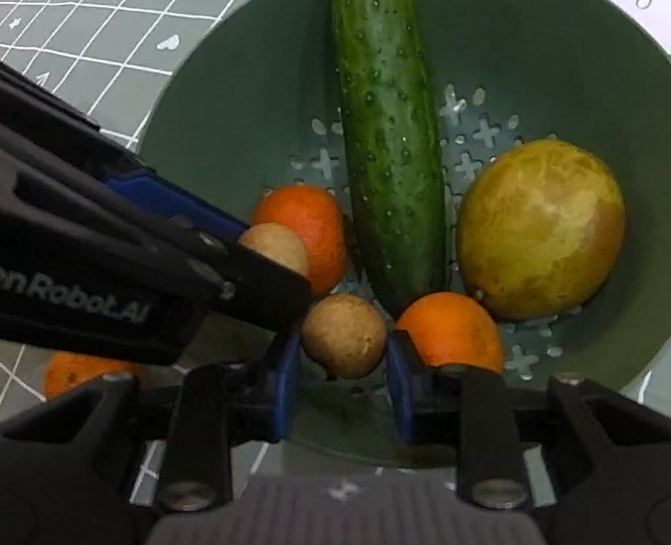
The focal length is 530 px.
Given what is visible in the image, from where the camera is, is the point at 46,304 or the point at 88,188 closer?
the point at 46,304

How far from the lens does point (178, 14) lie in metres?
0.315

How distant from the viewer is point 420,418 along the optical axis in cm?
10.1

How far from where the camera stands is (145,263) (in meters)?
0.078

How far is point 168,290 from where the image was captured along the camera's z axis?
0.271ft

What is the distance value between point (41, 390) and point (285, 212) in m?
0.160

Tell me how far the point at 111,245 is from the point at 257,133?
16.2cm

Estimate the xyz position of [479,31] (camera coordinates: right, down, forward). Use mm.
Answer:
(64, -105, 212)

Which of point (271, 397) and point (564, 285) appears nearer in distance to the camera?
point (271, 397)

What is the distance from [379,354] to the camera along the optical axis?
0.479 ft

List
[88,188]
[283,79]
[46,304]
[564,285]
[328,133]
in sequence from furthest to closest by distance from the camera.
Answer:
[328,133], [283,79], [564,285], [88,188], [46,304]

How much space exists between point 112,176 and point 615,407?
13.5 centimetres

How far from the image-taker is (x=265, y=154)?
0.770 feet

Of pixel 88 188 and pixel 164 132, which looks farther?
pixel 164 132

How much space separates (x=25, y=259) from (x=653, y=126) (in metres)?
0.192

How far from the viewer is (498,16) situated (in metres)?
0.201

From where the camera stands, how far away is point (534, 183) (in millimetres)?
167

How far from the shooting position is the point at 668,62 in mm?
150

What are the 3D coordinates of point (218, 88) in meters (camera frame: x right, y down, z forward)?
(-0.048, -0.073, 0.201)

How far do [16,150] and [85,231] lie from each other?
0.028m

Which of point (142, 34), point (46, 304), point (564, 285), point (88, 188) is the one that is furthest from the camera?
point (142, 34)

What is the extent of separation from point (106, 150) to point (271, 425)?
0.094m

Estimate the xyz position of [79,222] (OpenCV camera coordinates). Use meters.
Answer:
(-0.039, -0.007, 0.074)
